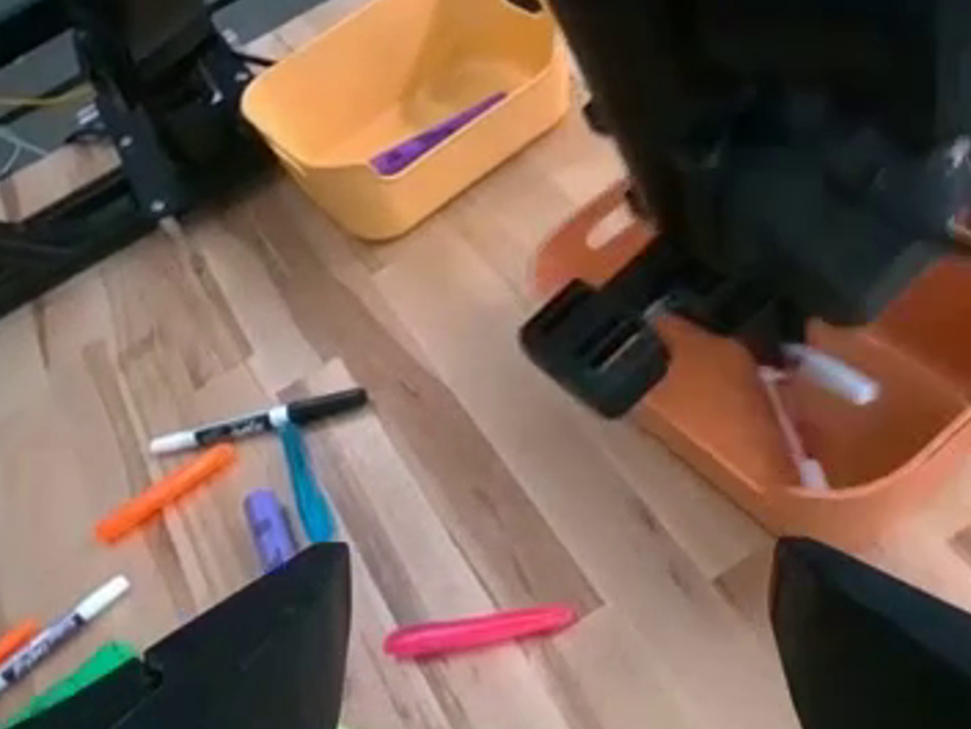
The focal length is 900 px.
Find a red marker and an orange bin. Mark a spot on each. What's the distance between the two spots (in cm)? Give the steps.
Red marker: pixel (449, 636), depth ≈ 40.6 cm
Orange bin: pixel (449, 45), depth ≈ 66.3 cm
Difference in the image plane ≈ 37.8 cm
Depth difference = 66.3 − 40.6 = 25.7 cm
Total distance = √(difference in the image plane² + depth difference²) = √(37.8² + 25.7²) = 45.7 cm
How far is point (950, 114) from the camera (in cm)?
21.0
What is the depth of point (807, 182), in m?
0.265
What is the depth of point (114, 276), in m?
0.652
